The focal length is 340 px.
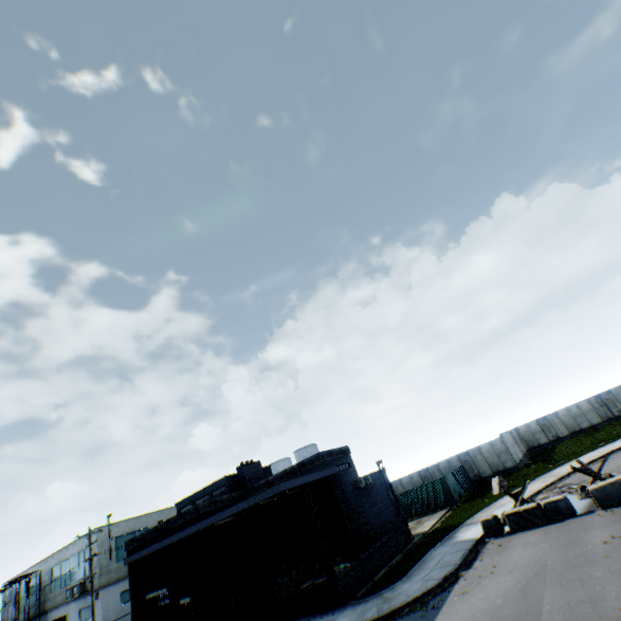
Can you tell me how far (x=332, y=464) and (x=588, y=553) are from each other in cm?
1418

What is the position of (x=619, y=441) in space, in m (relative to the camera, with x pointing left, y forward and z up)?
(-24.79, 26.58, -10.62)

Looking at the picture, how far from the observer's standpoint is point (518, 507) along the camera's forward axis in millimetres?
16942

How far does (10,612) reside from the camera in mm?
35576

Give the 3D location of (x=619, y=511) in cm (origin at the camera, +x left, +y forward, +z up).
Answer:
(-1280, 1367, -837)

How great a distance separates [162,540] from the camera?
21.9 m

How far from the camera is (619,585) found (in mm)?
8859

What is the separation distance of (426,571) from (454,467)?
2301 cm

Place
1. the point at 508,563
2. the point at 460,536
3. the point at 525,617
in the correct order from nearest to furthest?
the point at 525,617
the point at 508,563
the point at 460,536

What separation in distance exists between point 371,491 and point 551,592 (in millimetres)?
15544

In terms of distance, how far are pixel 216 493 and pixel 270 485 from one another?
5.52 meters

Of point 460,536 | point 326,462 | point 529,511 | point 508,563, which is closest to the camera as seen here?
point 508,563

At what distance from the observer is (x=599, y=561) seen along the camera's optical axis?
1051 centimetres

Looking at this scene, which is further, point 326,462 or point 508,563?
point 326,462

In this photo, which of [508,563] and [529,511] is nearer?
[508,563]

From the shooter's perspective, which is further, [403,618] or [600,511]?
[600,511]

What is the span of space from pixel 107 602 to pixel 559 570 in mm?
38480

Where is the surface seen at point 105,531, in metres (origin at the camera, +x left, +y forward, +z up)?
(20.57, 33.92, -22.34)

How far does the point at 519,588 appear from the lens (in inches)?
429

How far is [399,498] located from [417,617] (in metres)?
22.2

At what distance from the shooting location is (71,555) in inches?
1401

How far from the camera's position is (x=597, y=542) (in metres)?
11.8

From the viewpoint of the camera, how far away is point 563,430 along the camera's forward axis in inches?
1594
